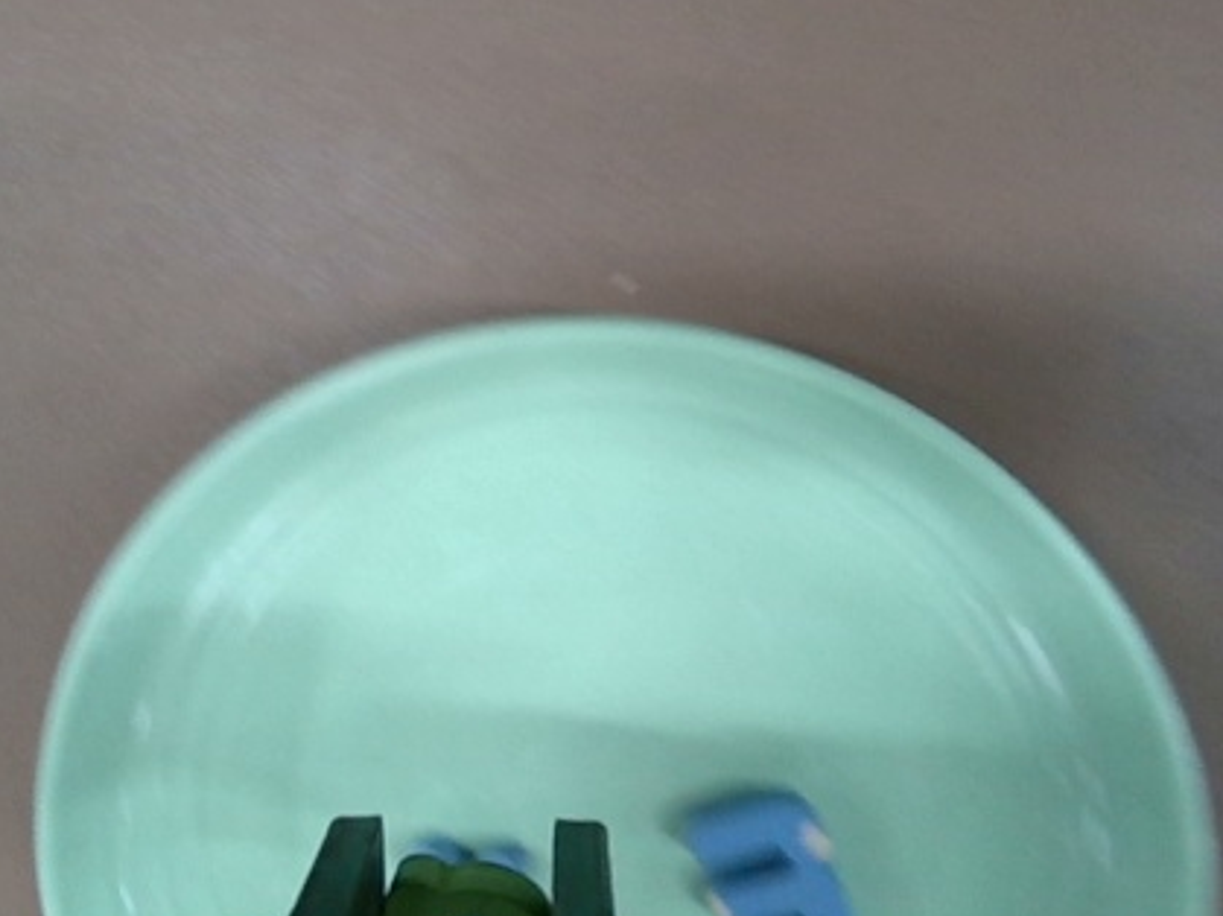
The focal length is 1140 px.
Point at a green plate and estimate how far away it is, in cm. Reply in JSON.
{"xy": [515, 576], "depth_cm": 20.5}
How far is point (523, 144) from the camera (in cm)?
19.8
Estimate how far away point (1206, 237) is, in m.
0.187
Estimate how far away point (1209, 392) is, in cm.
19.1
